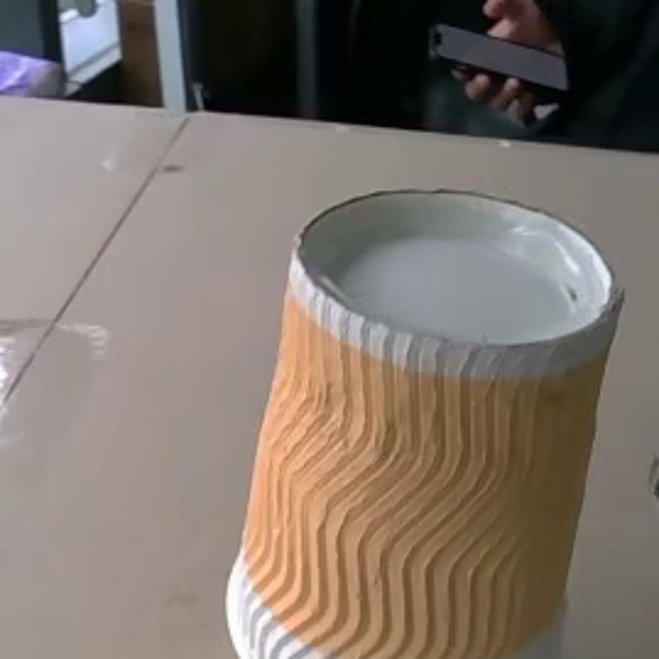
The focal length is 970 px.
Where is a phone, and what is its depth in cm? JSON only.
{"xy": [491, 57], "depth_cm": 89.1}
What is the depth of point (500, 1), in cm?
88.9
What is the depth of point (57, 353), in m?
0.415
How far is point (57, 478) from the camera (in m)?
0.356
